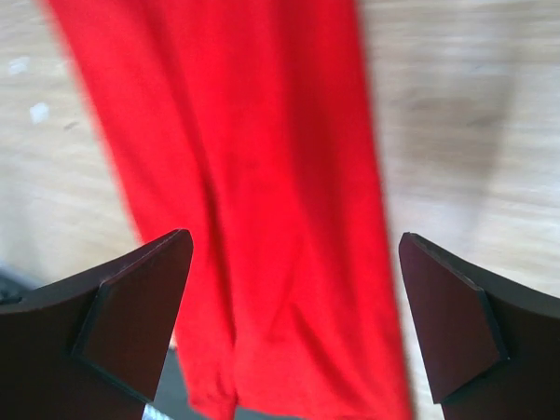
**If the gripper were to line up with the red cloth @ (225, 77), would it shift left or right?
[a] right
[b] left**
[b]

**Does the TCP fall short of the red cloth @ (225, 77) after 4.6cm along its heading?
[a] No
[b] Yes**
[b]

